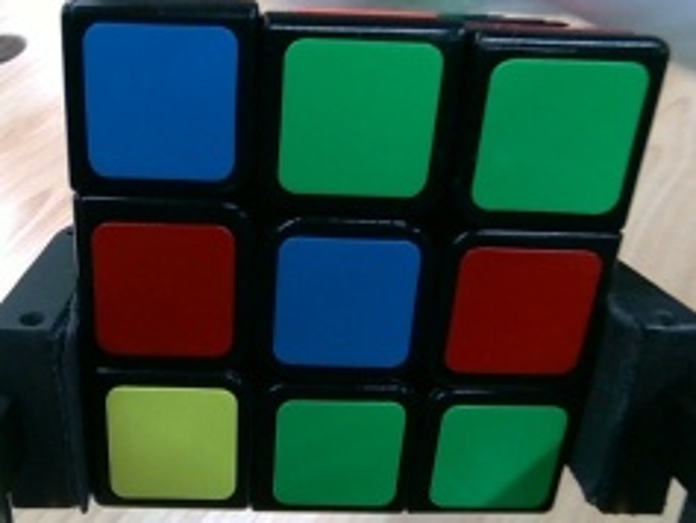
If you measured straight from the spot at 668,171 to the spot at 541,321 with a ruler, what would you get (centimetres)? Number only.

26

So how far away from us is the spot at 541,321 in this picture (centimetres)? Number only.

8

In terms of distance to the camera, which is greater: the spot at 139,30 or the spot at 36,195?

spot at 36,195

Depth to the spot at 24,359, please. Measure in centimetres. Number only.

7

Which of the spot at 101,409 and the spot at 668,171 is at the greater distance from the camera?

spot at 668,171

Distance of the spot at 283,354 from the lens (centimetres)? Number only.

8

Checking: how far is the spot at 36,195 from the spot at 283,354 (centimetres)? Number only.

26

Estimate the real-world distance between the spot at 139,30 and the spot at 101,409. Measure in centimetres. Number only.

5

